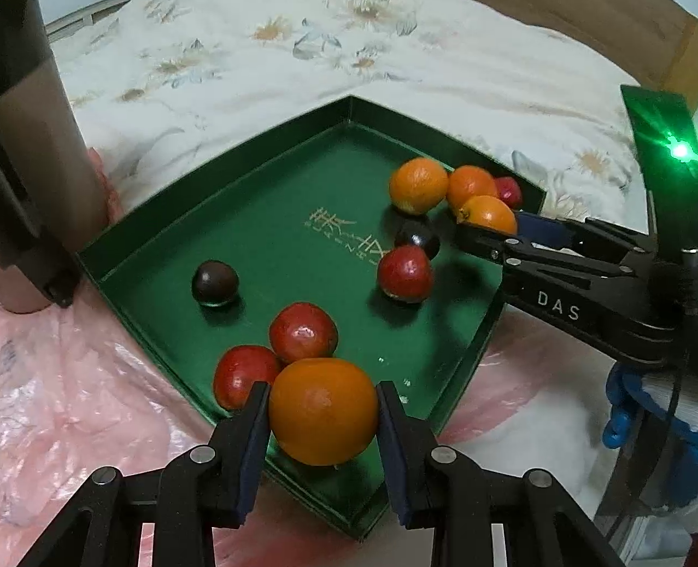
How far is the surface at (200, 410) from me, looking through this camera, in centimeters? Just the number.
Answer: 12.0
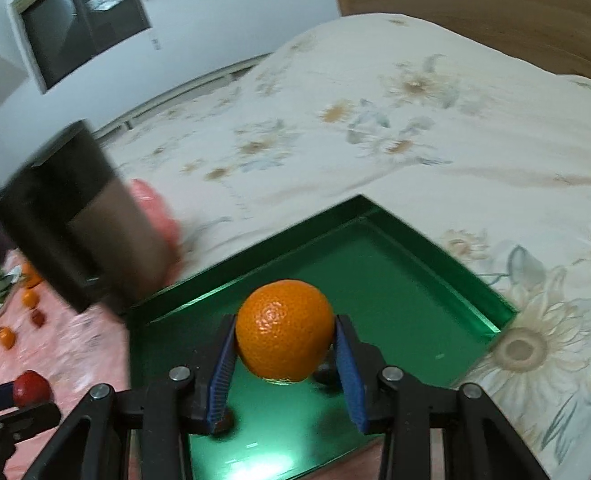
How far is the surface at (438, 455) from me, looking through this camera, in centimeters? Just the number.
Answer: 12.0
